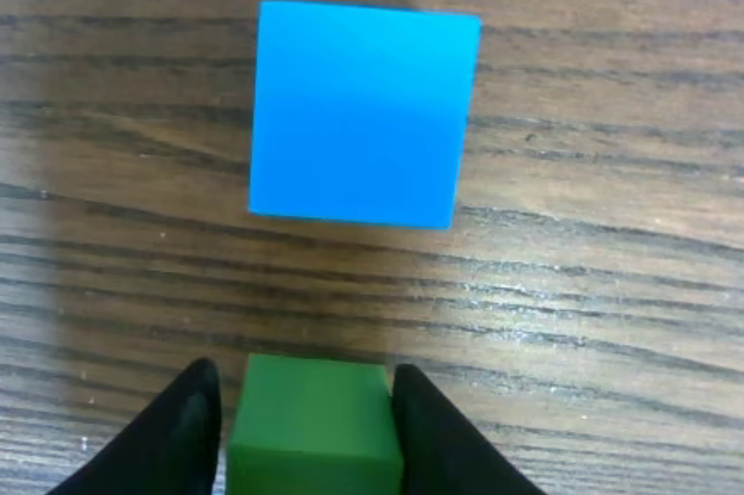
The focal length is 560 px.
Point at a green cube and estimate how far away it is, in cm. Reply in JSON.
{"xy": [312, 448], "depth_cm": 7.5}
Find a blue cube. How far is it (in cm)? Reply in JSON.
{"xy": [365, 68], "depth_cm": 6.8}
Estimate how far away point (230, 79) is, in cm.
9.5
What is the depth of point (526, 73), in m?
0.094
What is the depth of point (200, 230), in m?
0.102
